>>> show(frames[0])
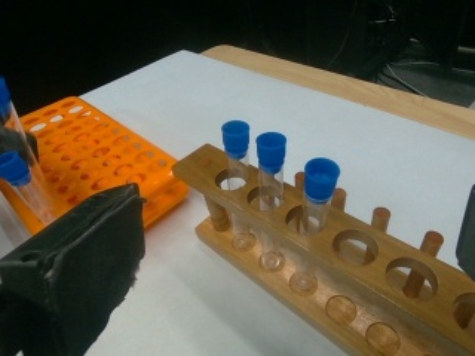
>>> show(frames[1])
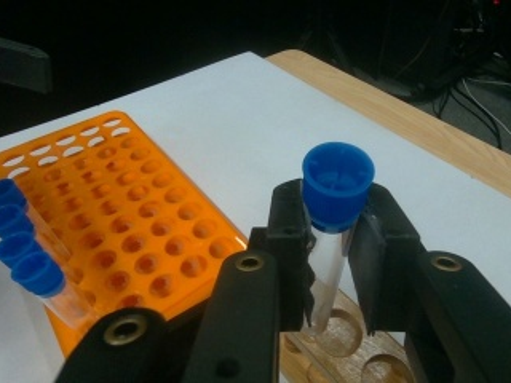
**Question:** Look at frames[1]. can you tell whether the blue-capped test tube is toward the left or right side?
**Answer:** right

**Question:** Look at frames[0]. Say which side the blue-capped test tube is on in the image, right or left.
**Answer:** right

